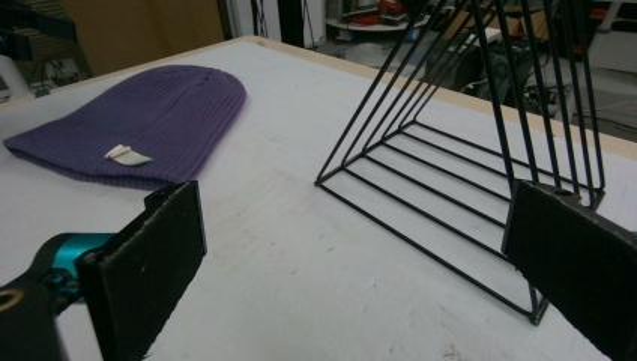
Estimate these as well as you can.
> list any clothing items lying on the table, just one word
beanie
> how far away is the spot at (84, 20) from the camera in this shot
Use cm.
161.8 centimeters
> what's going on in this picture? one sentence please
an open gripper is over a white table with a purple knit beanie on the left and a black wire rack on the right, with a cluttered workspace behind.
> depth from camera for the rack at pixel (466, 181)
Use cm.
29.4 centimeters
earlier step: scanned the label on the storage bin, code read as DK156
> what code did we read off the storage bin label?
the storage bin label read DK156.
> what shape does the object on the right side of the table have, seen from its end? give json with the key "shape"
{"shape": "triangle"}
> What's the distance from my viewpoint to the spot at (217, 136)? Use cm.
36.9 centimeters
> Answer this for the image: the beanie at pixel (143, 125) closer to the camera than the spot at (287, 327)? Reply YES or NO.
NO
